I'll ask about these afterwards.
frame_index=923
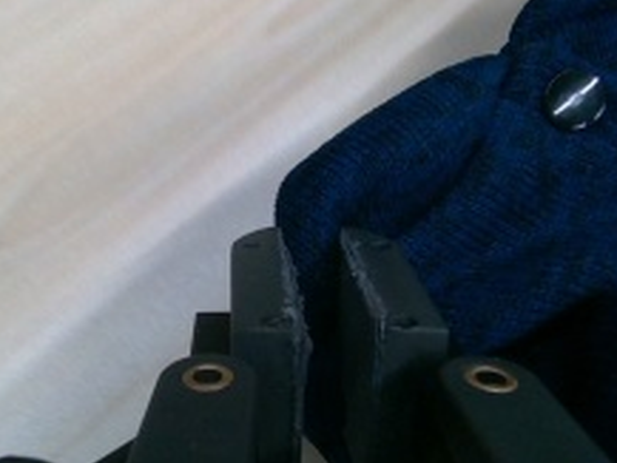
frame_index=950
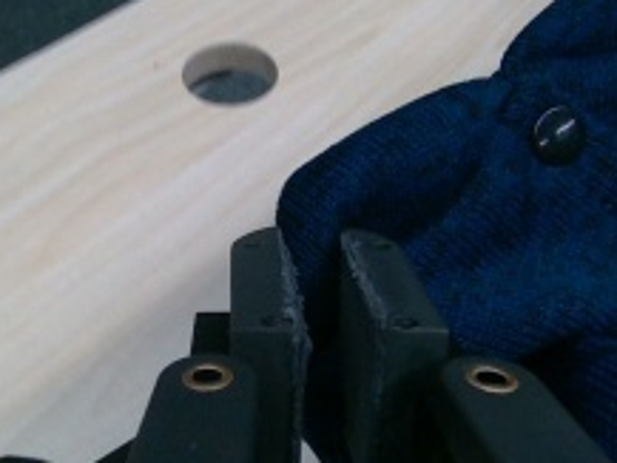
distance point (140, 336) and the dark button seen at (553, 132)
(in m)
Around 0.167 m.
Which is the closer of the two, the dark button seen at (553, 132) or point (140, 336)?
The dark button seen at (553, 132).
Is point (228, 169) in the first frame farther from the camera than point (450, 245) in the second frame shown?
Yes.
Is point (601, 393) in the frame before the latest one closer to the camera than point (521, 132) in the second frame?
Yes.
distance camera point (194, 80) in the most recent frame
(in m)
Around 0.325 m.
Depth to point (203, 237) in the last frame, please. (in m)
Around 0.260 m.
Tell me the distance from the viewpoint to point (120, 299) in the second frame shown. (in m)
Around 0.239 m.
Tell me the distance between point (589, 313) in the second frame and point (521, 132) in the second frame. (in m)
Around 0.037 m.
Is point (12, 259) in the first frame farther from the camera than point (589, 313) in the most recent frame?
Yes.
